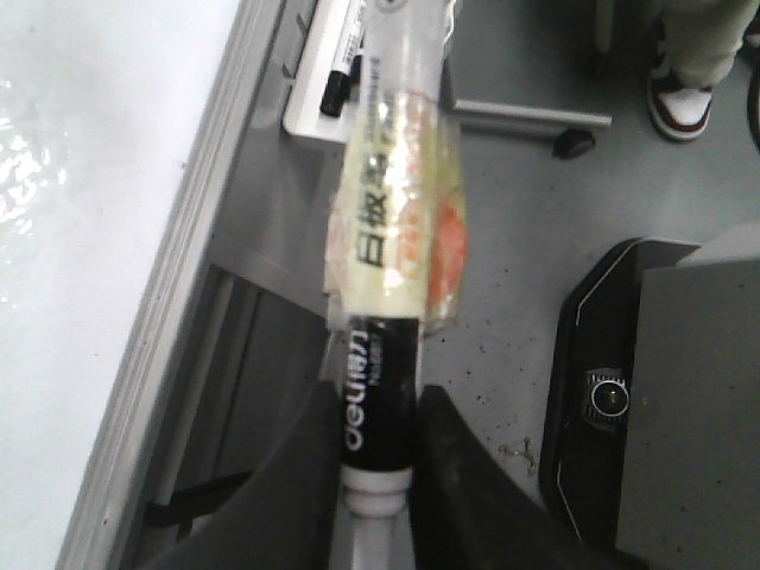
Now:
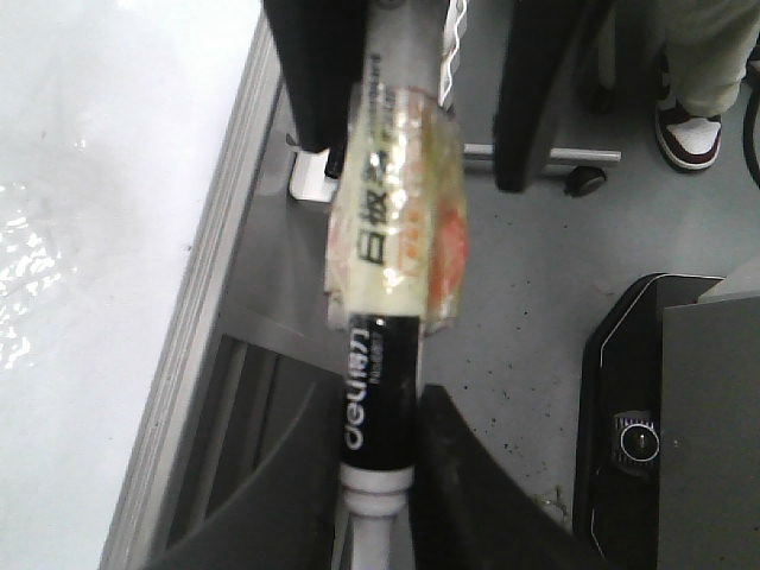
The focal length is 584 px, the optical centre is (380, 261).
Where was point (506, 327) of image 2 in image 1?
[486, 284]
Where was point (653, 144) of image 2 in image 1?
[644, 111]
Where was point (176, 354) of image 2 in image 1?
[166, 273]
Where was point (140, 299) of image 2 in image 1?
[131, 214]
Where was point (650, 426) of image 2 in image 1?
[621, 383]
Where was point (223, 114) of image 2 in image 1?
[222, 26]
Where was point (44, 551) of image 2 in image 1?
[27, 462]
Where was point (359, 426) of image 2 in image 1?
moved
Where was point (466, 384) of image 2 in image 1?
[443, 337]
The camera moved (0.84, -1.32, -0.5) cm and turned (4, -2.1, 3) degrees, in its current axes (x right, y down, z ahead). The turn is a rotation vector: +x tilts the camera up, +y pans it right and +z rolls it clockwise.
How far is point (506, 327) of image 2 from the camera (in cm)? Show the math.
Match in image 1: (486, 284)
Lens distortion: small
Without the rotation = (486, 284) rotated by (-4, 2.1, -3) degrees = (511, 319)
Shift in y = 319 - 327 = -8 px, too small to triangulate
Depth by eye ≈ 103.4 cm
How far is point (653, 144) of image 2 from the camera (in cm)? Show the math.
Match in image 1: (644, 111)
Lens distortion: small
Without the rotation = (644, 111) rotated by (-4, 2.1, -3) degrees = (658, 137)
Shift in y = 137 - 144 = -7 px, too small to triangulate
Depth by eye ≈ 107.7 cm
